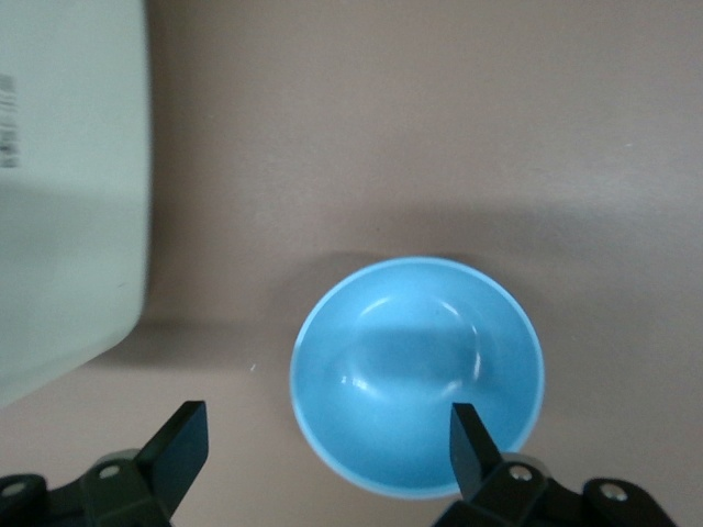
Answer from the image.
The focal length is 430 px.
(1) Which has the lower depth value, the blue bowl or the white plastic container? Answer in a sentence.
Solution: The white plastic container is the nearer one.
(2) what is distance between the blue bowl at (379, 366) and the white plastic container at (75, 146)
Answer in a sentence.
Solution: It's about 19.6 centimeters.
